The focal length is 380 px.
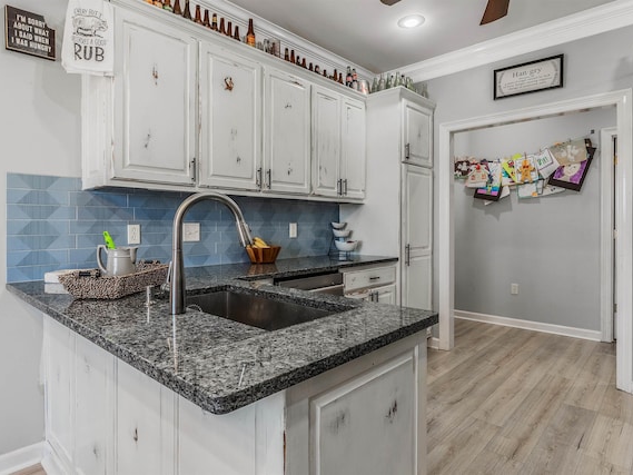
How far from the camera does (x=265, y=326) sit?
4.98 ft

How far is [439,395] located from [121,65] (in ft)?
8.94

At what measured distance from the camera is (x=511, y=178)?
4421 millimetres

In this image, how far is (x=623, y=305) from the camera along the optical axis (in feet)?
8.75

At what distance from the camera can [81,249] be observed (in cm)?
201

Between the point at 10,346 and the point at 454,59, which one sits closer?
the point at 10,346

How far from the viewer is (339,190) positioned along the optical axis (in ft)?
10.4

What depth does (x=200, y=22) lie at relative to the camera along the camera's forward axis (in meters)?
2.31

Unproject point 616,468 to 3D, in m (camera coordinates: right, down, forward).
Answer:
(1.41, 1.09, 1.84)

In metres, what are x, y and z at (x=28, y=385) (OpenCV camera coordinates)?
(-1.42, 0.73, 1.86)

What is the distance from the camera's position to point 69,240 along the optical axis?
196cm

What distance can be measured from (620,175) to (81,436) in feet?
11.3

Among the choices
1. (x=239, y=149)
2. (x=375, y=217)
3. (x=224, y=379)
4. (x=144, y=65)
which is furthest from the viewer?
(x=375, y=217)

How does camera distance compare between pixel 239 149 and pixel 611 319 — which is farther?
pixel 611 319

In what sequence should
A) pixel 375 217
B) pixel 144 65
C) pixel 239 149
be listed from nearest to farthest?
pixel 144 65, pixel 239 149, pixel 375 217

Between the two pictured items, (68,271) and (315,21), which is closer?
(68,271)

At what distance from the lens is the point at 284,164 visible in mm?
2679

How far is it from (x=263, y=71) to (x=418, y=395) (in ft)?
7.11

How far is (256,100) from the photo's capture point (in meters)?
2.46

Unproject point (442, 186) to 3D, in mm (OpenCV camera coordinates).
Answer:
(1164, -474, 3579)

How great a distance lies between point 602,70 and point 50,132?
11.6ft

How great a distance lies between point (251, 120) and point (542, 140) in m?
3.37

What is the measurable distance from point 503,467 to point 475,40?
3081 millimetres
